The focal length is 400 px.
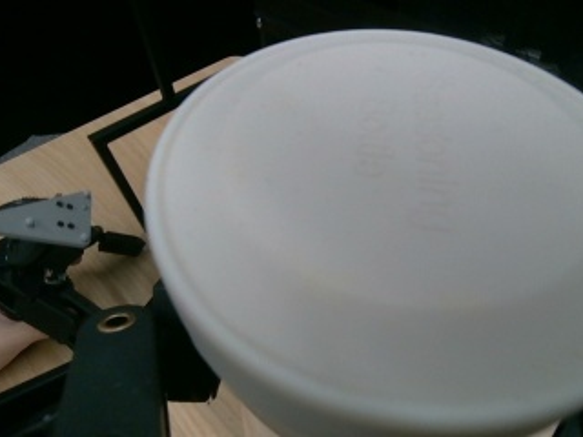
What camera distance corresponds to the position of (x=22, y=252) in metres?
0.32

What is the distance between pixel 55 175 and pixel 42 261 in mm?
221

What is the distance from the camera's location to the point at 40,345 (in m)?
0.39

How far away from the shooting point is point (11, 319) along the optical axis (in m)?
0.35

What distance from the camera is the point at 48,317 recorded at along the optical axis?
32.6 centimetres

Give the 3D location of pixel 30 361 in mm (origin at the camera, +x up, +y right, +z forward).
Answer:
(-130, -237, 377)

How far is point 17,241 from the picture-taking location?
1.061 feet

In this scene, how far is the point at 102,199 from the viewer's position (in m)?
0.48

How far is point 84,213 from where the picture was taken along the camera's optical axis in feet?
1.05

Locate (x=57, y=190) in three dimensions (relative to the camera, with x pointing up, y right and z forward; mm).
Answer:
(34, -279, 493)

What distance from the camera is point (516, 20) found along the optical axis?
5.911 feet

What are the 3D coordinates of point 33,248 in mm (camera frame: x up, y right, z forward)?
(-23, -199, 321)

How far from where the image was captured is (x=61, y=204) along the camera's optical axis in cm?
31.7
